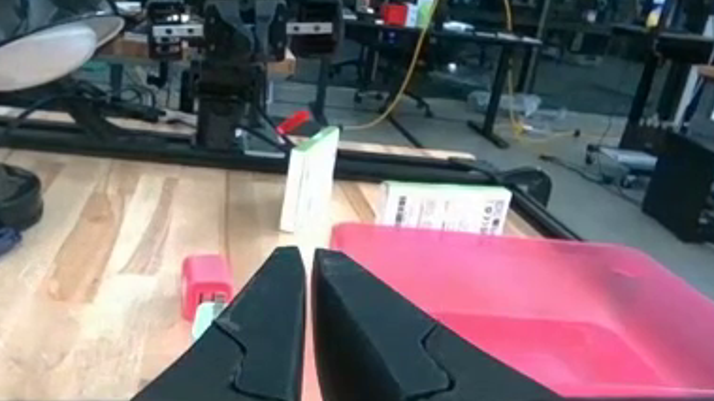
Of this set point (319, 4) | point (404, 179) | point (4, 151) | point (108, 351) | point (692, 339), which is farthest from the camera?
point (404, 179)

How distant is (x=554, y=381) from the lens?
1.483 ft

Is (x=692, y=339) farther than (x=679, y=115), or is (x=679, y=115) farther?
(x=679, y=115)

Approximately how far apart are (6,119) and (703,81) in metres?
3.873

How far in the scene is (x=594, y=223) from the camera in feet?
11.012

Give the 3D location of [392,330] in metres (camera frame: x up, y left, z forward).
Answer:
(-0.016, -0.004, 0.076)

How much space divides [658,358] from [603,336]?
1.64 inches

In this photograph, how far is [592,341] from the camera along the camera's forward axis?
513 millimetres

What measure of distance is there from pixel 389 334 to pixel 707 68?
13.387 feet

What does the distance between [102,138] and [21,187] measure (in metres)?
0.199

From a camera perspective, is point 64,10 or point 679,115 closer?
point 64,10

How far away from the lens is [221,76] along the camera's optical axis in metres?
0.711

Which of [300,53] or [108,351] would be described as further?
[300,53]

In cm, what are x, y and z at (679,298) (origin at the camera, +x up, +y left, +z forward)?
(-7.0, -23.0, 48.7)

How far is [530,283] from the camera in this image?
516mm

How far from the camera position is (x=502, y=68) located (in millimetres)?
4788

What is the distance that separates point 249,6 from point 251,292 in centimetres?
52.1

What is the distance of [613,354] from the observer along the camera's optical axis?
50.1 centimetres

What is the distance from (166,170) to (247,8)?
0.236m

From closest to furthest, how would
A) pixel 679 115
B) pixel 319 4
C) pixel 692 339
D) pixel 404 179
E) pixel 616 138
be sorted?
pixel 692 339
pixel 319 4
pixel 404 179
pixel 679 115
pixel 616 138

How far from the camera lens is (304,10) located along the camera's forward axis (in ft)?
1.913

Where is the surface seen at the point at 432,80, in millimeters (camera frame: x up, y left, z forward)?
(955, -571, 4940)

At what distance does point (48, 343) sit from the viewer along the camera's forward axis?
0.372m
